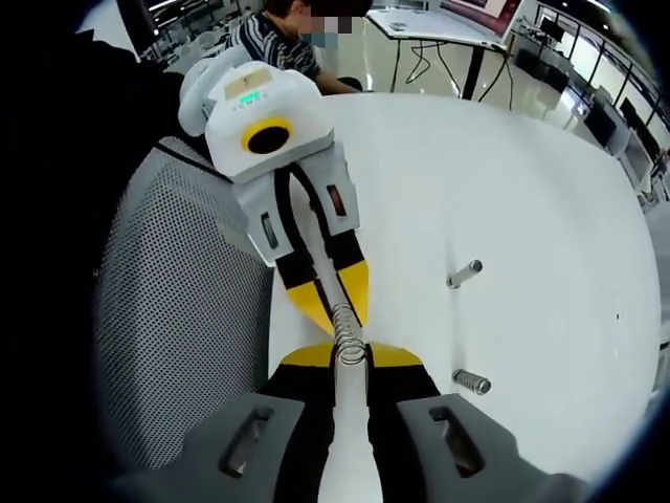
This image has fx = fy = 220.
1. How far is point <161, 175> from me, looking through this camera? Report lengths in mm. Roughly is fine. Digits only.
137
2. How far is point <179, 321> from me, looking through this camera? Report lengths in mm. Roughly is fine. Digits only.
148
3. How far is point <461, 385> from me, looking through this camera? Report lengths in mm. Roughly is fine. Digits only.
166
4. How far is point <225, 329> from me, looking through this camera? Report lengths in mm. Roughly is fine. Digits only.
191
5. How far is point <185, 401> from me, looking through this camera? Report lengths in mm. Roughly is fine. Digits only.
128
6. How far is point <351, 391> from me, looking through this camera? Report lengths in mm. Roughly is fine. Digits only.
184
